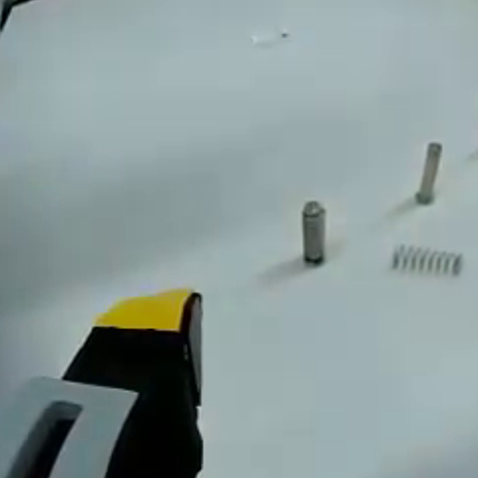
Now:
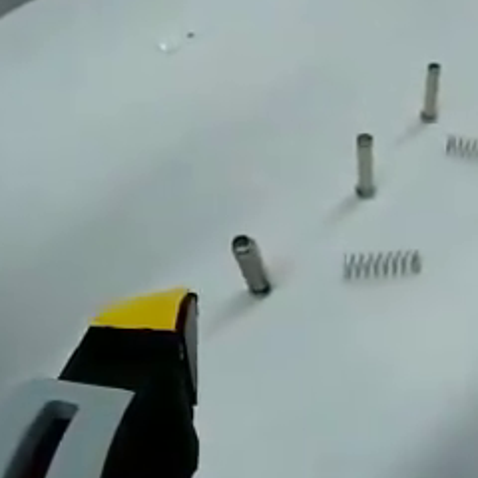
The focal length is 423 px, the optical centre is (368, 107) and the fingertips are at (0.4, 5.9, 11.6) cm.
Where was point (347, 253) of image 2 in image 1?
[398, 245]
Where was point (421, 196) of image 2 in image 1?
[474, 212]
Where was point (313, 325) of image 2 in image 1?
[355, 300]
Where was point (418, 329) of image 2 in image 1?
[449, 323]
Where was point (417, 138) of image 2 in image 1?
out of view
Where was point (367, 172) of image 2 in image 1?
[430, 181]
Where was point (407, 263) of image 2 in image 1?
[449, 265]
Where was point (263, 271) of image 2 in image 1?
[322, 242]
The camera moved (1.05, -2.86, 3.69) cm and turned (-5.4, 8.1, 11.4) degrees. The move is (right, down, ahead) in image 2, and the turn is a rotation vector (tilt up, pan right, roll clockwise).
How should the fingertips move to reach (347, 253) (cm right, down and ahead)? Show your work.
Same point in image 1: (398, 245)
Lens distortion: small
With the camera's turn undone = (398, 245) rotated by (5.4, -8.1, -11.4) degrees = (361, 199)
Disparity in y = 199 − 253 = -54 px
Pixels from centre = 199 − 107 = 92 px
Depth = (focal length × move down − pixels from centre × move ahead) / disparity = (423 × (-2.86) − 92 × 3.69) / (-54) = (-1209.78 − 339.48) / (-54) = -1549.26 / (-54) = 28.7 cm
Right of the camera ≈ -1.5 cm
Down from the camera ≈ 10.4 cm
Offset = (right, down, depth) − fingertips = (-1.5, 10.4, 28.7) − (0.4, 5.9, 11.6) = (-1.9, 4.5, 17.1) cm
If I closed now, would that point be between the fingertips? no
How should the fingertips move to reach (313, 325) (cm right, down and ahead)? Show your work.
Same point in image 1: (355, 300)
Lens distortion: too large to triangulate
Depth by eye ≈ 24.4 cm
Right of the camera ≈ -3.5 cm
Down from the camera ≈ 14.0 cm
Offset = (right, down, depth) − fingertips = (-3.5, 14.0, 24.4) − (0.4, 5.9, 11.6) = (-3.9, 8.1, 12.8) cm
If I closed now, would that point be between the fingertips? no
